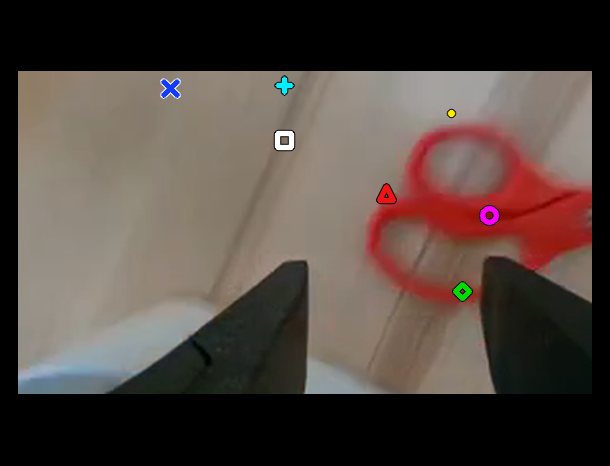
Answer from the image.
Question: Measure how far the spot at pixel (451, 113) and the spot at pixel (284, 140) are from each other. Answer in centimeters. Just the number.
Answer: 5.4

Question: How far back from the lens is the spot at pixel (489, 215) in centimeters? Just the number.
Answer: 19.2

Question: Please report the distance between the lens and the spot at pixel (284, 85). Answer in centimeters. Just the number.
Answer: 19.4

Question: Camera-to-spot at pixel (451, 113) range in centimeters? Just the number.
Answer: 19.3

